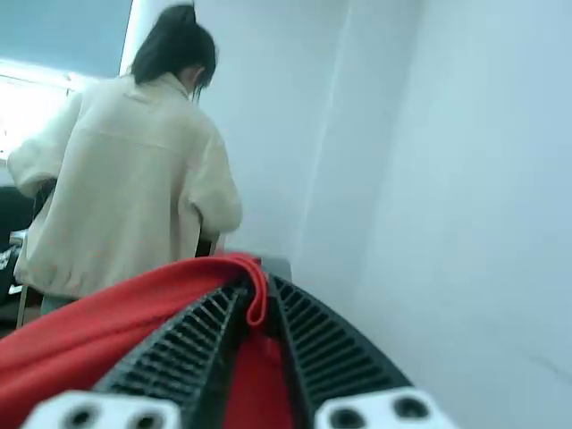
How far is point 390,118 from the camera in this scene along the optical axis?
1.437 meters

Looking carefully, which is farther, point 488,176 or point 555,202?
point 488,176

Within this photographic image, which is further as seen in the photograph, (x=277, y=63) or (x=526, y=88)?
(x=277, y=63)

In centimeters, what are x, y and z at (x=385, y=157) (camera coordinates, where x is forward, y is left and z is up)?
(142.3, -36.5, 18.0)

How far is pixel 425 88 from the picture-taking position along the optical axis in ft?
4.224

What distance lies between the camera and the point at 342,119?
1.737 metres

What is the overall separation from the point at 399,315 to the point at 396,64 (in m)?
0.868

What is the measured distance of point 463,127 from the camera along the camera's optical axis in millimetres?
1109

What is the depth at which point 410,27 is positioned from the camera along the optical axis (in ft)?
4.657

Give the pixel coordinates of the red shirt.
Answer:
[99,340]

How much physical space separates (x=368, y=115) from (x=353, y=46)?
0.389 m

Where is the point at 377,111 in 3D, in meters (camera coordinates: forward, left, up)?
(1.516, -0.358, 0.365)

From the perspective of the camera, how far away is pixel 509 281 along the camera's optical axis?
88.8 centimetres

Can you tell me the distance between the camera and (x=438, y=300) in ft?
3.555

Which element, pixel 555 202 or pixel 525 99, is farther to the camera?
pixel 525 99

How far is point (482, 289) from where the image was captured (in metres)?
0.955

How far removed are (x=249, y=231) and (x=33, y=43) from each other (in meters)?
1.659

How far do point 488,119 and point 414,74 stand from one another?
398 millimetres
